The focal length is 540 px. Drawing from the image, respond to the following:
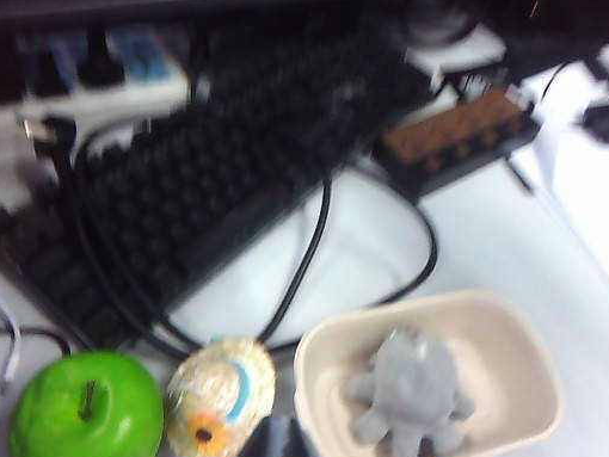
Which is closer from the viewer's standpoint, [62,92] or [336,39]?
[62,92]

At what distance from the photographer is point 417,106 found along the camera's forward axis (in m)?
0.565

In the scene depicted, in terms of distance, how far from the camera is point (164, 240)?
41.0 centimetres

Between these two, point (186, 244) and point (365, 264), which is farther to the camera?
point (365, 264)

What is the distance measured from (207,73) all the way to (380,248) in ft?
0.781

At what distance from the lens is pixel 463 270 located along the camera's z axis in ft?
1.608

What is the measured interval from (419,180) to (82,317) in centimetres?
30.8

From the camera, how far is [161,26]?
571 millimetres

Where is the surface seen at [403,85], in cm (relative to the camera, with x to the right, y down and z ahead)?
(10.4, -15.2, 56.5)

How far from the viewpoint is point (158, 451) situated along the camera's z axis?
35.8 cm

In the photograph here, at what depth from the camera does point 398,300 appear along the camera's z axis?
0.455 meters

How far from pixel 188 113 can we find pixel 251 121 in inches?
2.13

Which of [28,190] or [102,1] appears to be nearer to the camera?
[102,1]

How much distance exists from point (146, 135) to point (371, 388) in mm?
268

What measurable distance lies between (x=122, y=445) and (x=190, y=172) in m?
0.217

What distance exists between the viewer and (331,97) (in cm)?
52.6

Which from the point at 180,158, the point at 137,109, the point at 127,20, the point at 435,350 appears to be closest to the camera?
the point at 435,350

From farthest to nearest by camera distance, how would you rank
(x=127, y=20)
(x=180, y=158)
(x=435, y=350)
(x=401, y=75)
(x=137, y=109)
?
(x=401, y=75), (x=137, y=109), (x=180, y=158), (x=127, y=20), (x=435, y=350)

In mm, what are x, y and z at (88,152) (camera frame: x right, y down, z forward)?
(-168, -60, 432)

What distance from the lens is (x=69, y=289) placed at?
14.76 inches

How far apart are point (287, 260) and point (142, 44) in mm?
261

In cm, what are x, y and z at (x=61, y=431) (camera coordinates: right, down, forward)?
(-12.5, 10.5, 29.2)

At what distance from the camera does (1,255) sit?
41.6 centimetres
